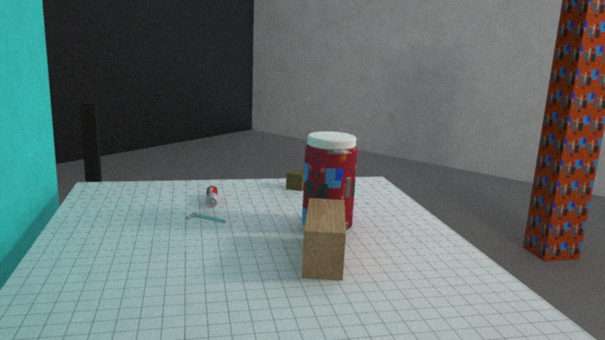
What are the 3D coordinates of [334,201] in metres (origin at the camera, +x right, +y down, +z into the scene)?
(0.048, 0.047, 0.777)

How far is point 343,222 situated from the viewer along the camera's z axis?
692mm

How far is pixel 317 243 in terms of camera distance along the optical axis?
660 millimetres

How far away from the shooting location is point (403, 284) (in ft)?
2.192

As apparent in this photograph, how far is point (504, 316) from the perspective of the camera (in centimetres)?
60.0

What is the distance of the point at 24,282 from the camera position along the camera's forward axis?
631mm

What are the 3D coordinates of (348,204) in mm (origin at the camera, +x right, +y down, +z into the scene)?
(72, 54, 819)

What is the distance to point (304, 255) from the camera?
66.5 centimetres

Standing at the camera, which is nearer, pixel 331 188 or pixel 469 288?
pixel 469 288

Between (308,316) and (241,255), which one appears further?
(241,255)

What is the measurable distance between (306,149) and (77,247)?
36.1 cm

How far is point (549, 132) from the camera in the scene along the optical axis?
7.596 feet

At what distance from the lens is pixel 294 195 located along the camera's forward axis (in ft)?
3.325

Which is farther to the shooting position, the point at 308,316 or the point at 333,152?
the point at 333,152

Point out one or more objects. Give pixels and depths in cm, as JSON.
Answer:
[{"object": "hex key", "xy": [205, 217], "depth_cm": 86.6}, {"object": "jar", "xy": [330, 170], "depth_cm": 79.3}, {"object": "cube", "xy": [295, 180], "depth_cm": 103.9}, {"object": "battery", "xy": [211, 197], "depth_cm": 91.6}]

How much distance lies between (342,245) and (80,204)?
1.674 ft

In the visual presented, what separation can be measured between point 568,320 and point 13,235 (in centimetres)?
76.3

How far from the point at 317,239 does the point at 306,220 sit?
42 mm
